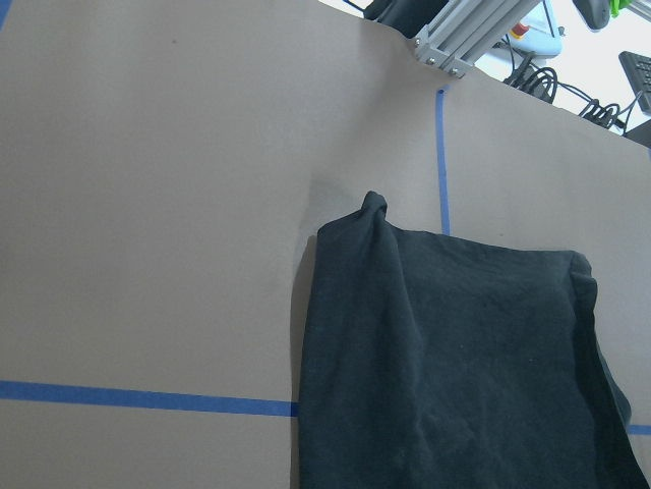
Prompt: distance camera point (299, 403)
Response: Roughly 13.3 inches.

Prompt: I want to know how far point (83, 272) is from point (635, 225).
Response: My estimate is 25.4 inches.

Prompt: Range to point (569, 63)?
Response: 34.3 inches.

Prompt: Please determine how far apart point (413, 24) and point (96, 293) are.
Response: That's roughly 17.2 inches.

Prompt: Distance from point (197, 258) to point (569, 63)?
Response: They're about 32.7 inches apart.

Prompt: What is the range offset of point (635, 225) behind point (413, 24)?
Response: The gap is 3.4 inches.

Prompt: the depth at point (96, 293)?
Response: Approximately 12.1 inches.

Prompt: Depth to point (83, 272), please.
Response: Roughly 12.2 inches from the viewpoint.

